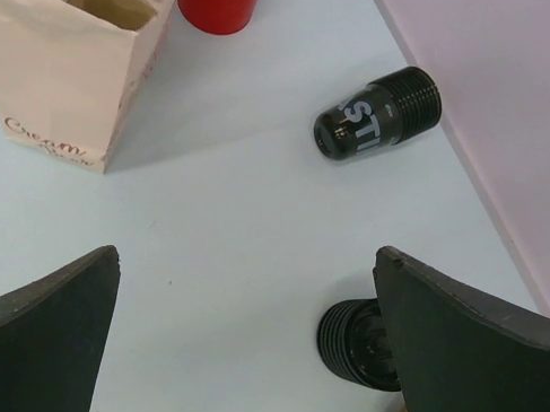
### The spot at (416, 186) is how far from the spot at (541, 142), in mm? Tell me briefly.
They're about 161mm apart.

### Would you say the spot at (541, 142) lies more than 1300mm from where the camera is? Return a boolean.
False

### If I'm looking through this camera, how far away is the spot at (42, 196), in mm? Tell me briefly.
Close to 459mm.

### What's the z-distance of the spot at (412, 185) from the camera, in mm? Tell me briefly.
617mm from the camera.

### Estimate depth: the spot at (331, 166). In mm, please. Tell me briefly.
Close to 585mm.

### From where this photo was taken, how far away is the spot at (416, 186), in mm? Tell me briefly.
That's 619mm.

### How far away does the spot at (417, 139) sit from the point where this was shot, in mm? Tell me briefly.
The depth is 644mm.

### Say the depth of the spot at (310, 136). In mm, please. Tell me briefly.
588mm or so.

